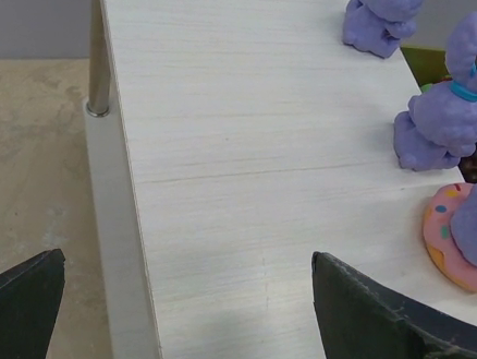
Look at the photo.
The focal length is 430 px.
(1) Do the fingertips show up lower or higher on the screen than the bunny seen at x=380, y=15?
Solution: lower
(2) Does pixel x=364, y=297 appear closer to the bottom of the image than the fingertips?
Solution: yes
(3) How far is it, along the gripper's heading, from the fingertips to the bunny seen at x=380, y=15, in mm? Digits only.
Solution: 167
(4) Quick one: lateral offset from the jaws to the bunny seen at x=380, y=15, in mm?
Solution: 112 to the right
